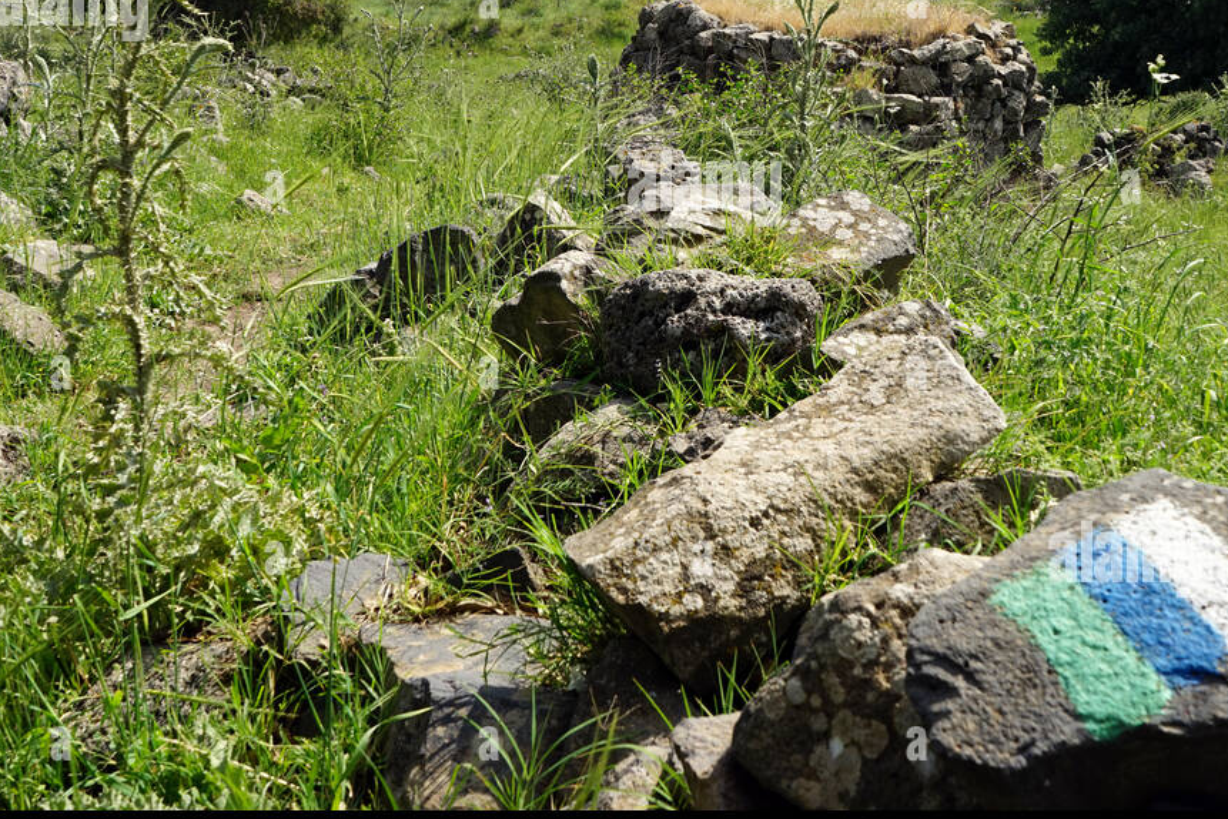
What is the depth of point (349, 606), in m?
2.654
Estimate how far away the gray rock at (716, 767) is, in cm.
195.1
